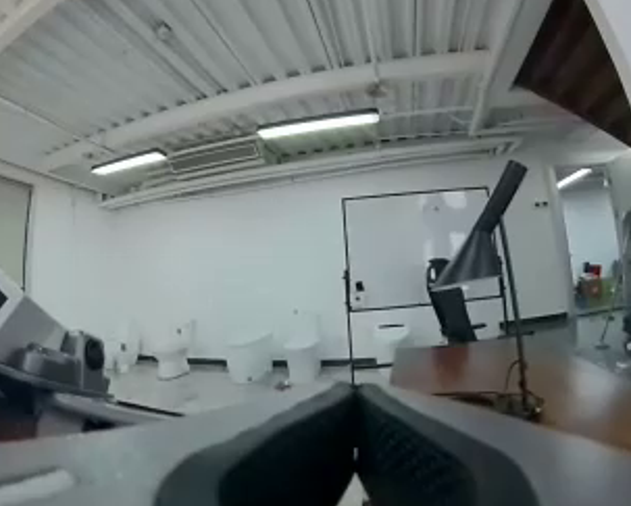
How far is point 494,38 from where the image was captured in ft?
6.304

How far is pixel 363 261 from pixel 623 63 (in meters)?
2.077

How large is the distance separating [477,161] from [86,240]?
603.0cm

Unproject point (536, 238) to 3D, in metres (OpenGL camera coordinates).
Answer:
(2.804, 0.152, -3.436)

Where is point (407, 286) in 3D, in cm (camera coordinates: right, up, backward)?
(69.8, -26.3, -234.7)

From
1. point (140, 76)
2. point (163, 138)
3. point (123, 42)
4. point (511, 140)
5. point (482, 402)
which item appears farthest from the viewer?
point (163, 138)

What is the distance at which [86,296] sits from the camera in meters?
4.579

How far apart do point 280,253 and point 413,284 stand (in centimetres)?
226.3

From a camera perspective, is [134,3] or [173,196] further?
[173,196]

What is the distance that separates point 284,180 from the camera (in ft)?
14.049

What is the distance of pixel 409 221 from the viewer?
239.0cm

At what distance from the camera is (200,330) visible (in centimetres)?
446.0

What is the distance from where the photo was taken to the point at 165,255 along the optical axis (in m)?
4.674

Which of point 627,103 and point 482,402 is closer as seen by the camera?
point 482,402

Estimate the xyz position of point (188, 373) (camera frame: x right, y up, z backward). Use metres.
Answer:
(-1.742, -1.641, -4.118)

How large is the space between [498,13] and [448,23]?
40.0 cm

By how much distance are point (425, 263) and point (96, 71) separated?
3.301 meters

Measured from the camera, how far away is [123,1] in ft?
5.393

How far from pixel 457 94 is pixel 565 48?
1262 millimetres

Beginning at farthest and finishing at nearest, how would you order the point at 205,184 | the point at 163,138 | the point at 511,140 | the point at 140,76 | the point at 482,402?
the point at 205,184 → the point at 163,138 → the point at 511,140 → the point at 140,76 → the point at 482,402

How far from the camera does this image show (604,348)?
186.2 cm

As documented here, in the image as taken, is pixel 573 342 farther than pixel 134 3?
Yes

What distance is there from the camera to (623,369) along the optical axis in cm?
141.1
